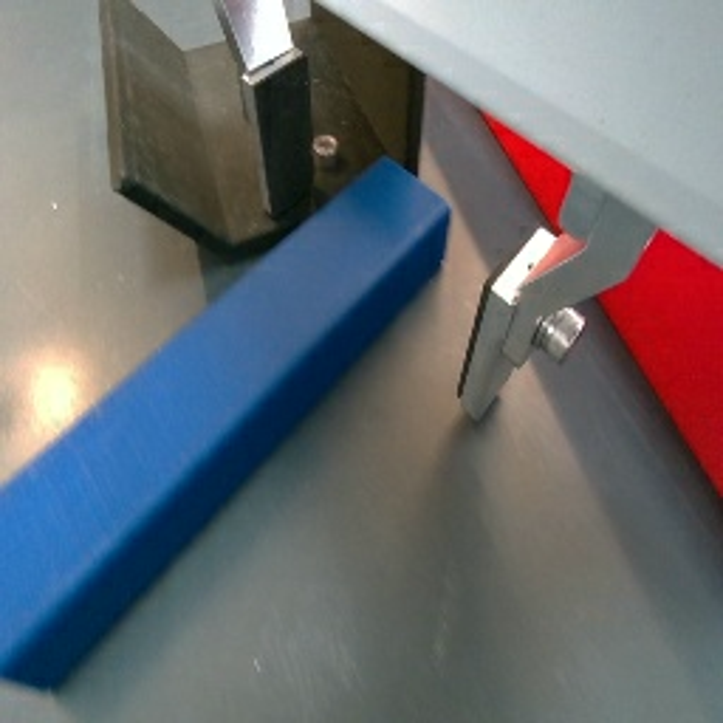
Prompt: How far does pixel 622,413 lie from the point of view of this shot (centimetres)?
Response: 13.3 centimetres.

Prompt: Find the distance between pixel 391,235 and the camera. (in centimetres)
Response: 14.1 centimetres.

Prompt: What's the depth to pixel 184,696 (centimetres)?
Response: 10.2 centimetres.

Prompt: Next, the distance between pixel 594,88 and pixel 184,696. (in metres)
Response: 0.121 metres.

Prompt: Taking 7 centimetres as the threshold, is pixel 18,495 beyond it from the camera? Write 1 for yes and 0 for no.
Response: 1

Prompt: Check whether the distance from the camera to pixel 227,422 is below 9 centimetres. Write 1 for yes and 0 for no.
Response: 0

